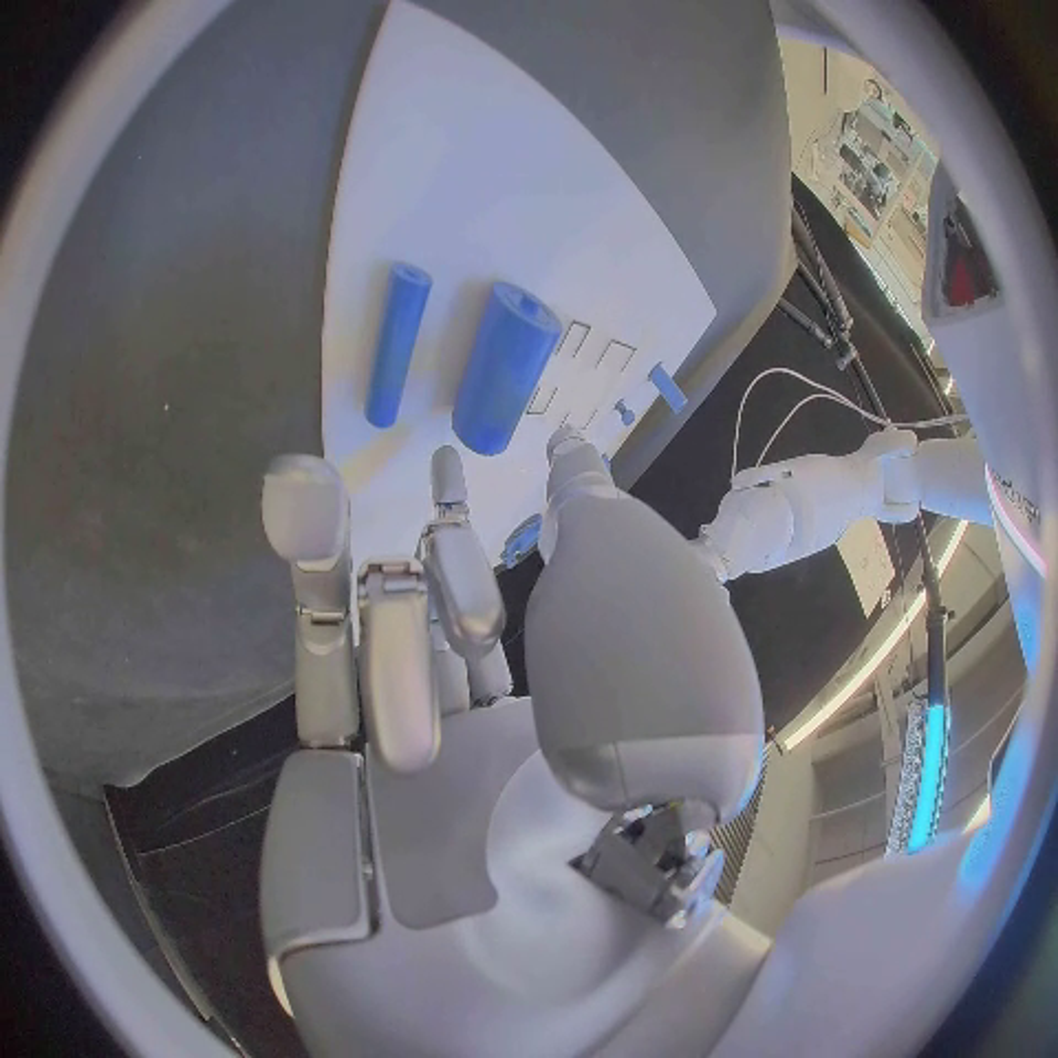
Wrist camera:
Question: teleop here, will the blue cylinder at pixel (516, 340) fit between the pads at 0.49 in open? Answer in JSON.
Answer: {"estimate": false}

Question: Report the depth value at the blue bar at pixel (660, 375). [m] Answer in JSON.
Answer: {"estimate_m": 0.255}

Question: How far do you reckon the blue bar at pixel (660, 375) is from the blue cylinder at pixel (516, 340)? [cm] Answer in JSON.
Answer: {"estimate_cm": 21.0}

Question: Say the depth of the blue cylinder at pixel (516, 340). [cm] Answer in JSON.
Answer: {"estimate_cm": 10.8}

